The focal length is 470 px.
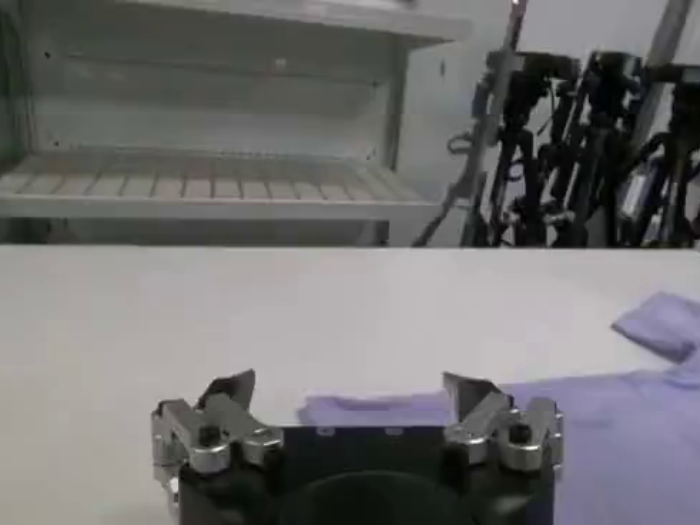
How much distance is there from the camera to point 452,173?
136.6 cm

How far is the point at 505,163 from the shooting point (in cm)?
117.2

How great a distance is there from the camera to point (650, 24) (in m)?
1.705

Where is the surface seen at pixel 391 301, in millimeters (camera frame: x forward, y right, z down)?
(474, 40, 39)

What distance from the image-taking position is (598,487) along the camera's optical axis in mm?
291

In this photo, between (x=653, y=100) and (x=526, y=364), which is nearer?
(x=526, y=364)

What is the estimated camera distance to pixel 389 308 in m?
0.462

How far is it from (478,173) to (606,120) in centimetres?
56.7

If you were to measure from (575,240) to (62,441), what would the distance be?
1.349 metres

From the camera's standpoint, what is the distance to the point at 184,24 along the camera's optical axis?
107.7 cm

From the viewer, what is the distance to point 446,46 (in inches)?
50.28

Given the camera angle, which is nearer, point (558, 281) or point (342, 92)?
point (558, 281)

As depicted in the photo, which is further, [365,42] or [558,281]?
[365,42]

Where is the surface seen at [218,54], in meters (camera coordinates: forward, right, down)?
(1.123, -0.319, -0.502)

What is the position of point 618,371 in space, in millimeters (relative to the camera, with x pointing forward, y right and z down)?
(413, 229, 94)

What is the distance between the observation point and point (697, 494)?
0.297 metres

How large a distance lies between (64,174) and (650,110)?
1602 millimetres

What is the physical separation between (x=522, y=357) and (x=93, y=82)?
3.662 feet

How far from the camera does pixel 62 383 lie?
306mm

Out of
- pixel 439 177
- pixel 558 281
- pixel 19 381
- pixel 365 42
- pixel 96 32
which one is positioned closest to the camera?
pixel 19 381

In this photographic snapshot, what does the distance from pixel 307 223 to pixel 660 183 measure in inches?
40.37

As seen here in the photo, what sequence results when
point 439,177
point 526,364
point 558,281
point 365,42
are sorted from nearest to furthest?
point 526,364, point 558,281, point 365,42, point 439,177

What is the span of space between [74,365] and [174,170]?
2.657ft
